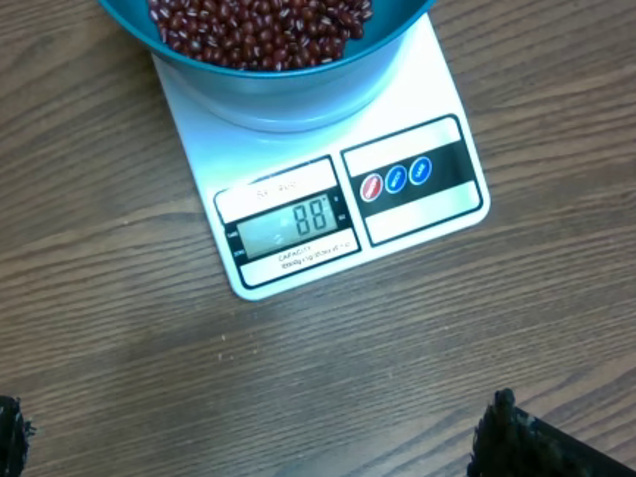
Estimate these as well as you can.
Horizontal alignment with the display requires moving which way, left or right?
right
The display: still ahead of the fingertips after they advance 8.9 cm in the direction they face? Yes or no?
yes
Based on this wrist cam shot, is the white scale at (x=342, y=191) left of where the TCP is now? Yes or no?
no
How deep is the white scale relative to the fingertips, in the gripper's pointing direction?
~17.9 cm
